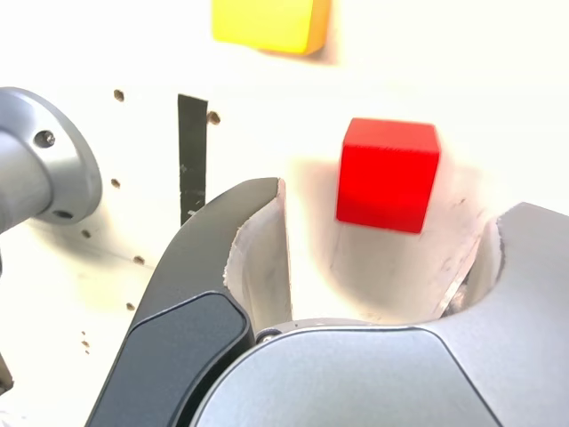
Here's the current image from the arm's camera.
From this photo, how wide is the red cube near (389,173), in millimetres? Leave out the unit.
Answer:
39
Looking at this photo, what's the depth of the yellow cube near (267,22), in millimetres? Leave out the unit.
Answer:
131
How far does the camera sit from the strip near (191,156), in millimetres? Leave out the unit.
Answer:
220
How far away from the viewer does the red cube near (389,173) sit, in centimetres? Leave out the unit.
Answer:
14.8
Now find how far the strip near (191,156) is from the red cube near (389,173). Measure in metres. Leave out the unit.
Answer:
0.128
